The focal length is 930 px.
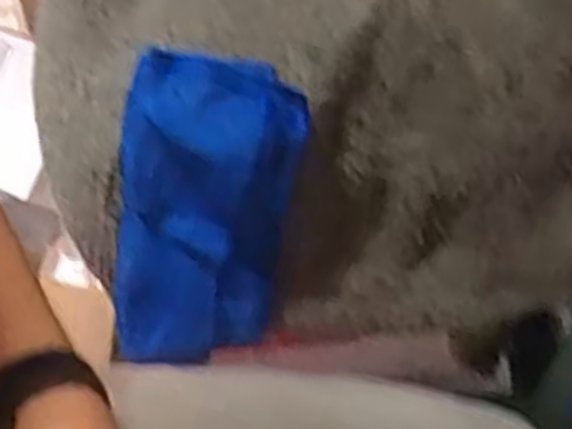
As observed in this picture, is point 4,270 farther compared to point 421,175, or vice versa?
point 421,175

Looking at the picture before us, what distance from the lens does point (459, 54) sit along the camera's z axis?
83.8cm

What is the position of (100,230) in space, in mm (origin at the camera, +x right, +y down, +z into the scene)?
(-170, 14, 836)

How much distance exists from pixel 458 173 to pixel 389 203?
66 mm

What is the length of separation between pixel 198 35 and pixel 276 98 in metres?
0.112

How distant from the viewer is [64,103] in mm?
836

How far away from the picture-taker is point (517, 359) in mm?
1035

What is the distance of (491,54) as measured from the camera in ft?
2.766

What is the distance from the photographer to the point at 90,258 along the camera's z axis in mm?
837

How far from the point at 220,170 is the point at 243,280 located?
0.121 m

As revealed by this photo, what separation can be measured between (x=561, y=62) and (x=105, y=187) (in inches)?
16.54

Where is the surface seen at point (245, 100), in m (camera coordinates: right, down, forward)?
(-0.037, -0.098, 0.819)

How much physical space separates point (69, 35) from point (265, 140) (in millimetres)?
203

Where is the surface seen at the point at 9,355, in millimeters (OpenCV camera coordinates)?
(-113, 57, 365)

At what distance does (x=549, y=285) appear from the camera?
894 mm

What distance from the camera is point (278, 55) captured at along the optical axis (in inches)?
32.87

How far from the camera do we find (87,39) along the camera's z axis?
0.842 metres

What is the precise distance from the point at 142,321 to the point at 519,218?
360 millimetres

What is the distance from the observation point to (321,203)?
88.3cm

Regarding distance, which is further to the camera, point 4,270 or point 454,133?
point 454,133

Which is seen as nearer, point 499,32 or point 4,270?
point 4,270
